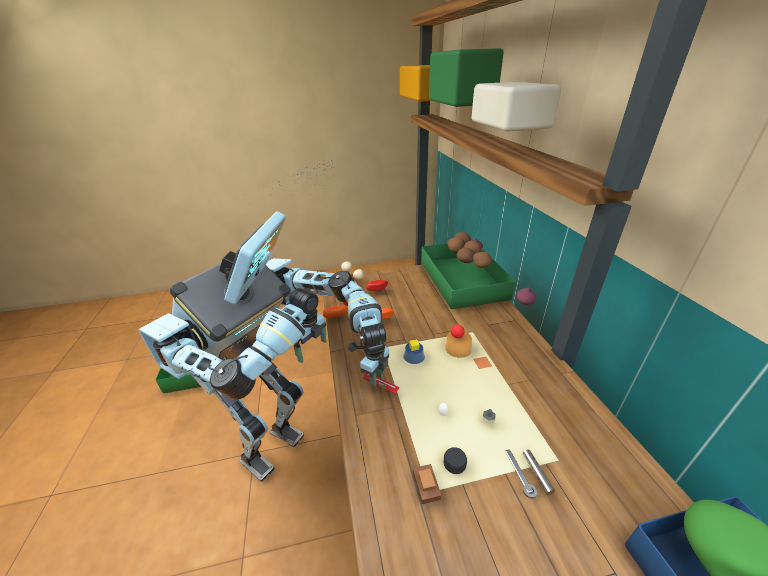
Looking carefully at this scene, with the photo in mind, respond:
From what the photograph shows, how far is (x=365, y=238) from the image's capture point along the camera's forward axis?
357.2cm

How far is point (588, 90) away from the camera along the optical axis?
147.0 cm

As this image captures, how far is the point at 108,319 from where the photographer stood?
3.035 m

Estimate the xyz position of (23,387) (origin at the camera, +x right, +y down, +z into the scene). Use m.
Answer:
(-2.485, 0.686, 2.403)

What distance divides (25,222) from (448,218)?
11.650ft

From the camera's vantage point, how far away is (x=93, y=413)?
220.1cm

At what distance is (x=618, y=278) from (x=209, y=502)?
216.5cm

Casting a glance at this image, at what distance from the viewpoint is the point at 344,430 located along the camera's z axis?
1136mm

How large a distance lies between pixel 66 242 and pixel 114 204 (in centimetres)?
56.8

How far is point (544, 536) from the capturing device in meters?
0.868

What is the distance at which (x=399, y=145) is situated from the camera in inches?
124.31

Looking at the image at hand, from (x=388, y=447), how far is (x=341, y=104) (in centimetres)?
272.8

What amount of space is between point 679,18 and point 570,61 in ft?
2.831

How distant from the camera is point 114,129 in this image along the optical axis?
2650mm

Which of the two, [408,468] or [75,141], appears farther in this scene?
[75,141]

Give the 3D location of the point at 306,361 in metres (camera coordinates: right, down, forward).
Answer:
(-0.562, 0.533, 2.529)

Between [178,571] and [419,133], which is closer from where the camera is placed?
[178,571]

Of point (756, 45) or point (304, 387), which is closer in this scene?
point (756, 45)

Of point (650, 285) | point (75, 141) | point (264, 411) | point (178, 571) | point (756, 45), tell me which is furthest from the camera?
point (75, 141)

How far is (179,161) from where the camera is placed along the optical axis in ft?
9.362

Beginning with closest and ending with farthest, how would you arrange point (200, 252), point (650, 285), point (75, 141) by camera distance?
point (650, 285), point (75, 141), point (200, 252)

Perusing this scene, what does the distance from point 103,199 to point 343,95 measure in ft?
7.085

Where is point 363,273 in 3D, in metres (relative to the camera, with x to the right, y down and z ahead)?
(-0.108, -0.077, 1.839)
